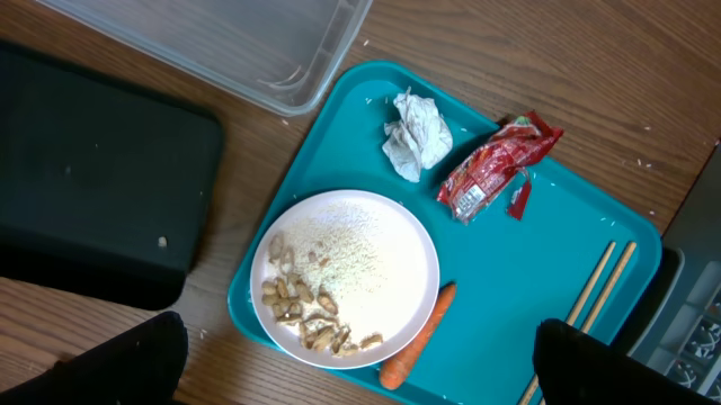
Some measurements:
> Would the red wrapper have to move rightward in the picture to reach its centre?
no
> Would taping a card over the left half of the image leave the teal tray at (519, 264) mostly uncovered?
yes
